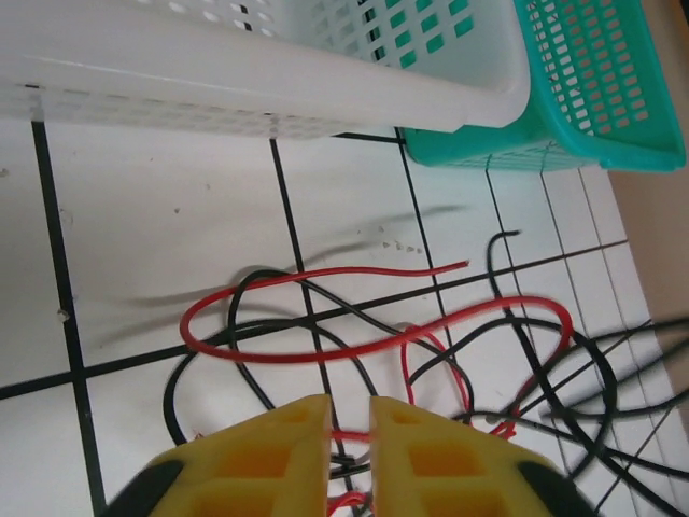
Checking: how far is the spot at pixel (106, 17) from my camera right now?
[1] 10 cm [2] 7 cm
2

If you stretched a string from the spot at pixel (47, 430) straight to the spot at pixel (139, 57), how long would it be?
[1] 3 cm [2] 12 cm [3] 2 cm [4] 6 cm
2

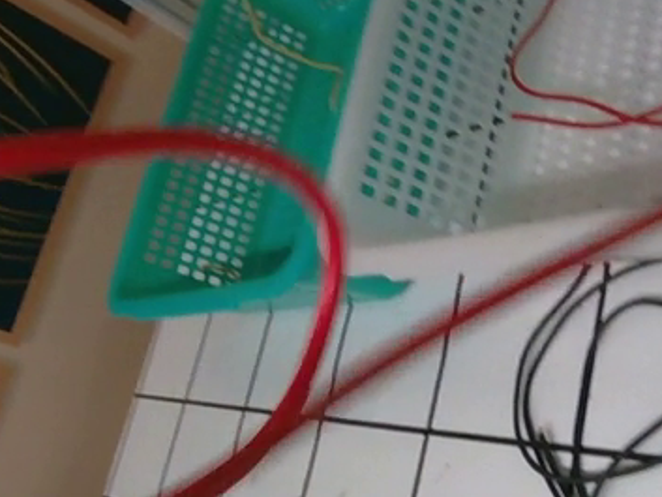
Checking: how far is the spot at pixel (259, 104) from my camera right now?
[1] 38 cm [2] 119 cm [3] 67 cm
3

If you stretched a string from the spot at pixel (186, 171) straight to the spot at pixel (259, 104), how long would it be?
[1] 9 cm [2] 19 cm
1

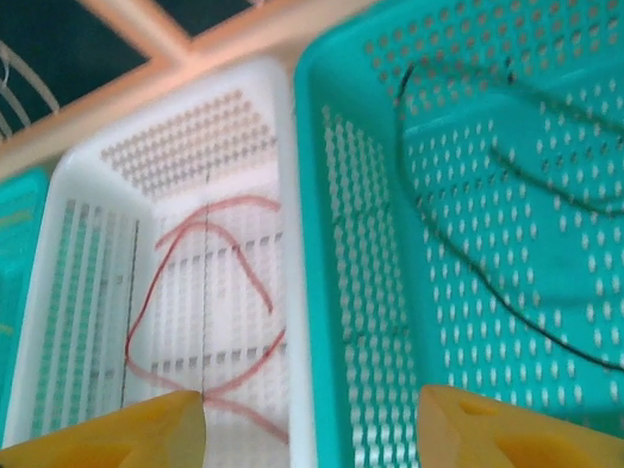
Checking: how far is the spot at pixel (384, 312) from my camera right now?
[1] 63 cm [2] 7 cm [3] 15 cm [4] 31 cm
4

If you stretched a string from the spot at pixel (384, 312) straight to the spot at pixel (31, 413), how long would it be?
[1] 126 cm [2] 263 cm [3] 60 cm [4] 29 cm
4

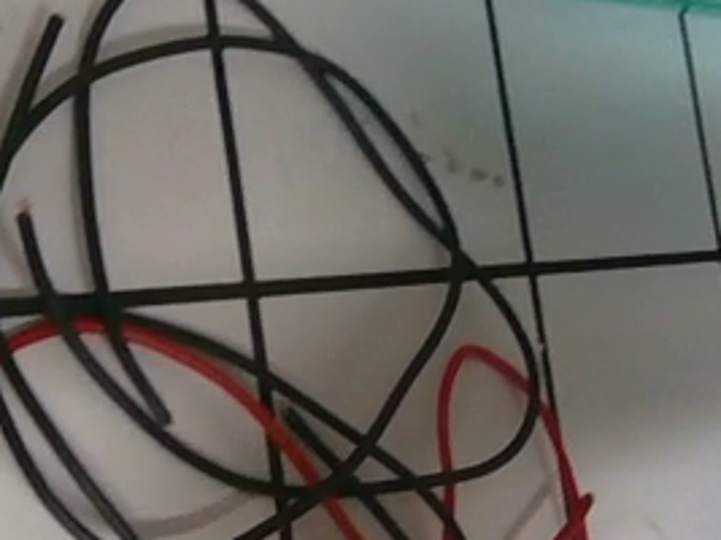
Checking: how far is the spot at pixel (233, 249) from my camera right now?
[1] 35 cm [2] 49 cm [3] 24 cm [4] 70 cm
3

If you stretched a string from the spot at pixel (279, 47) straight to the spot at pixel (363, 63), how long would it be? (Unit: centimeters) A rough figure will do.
3 cm

